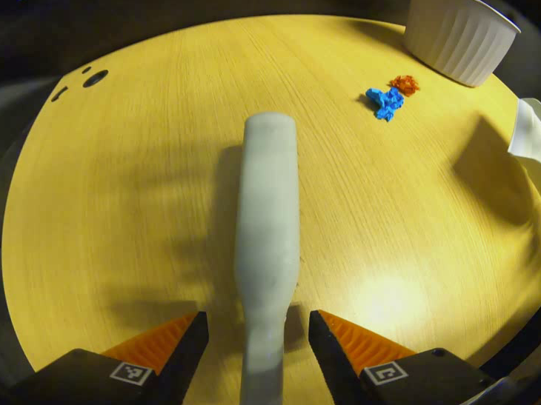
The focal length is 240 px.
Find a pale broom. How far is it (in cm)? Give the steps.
Position in the image: (266, 198)
Opposite edges: (236, 288), (295, 288)
Apparent size = 295 − 236 = 59 px
Physical size ≈ 2.9 cm
Distance from the camera = focal length × physical size / apparent size = 240 × 2.9 / 59 = 11.8 cm
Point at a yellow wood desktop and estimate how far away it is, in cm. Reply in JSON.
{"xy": [135, 183], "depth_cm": 19.9}
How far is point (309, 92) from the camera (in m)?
0.215
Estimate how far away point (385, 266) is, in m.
0.166
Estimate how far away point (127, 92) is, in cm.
23.7
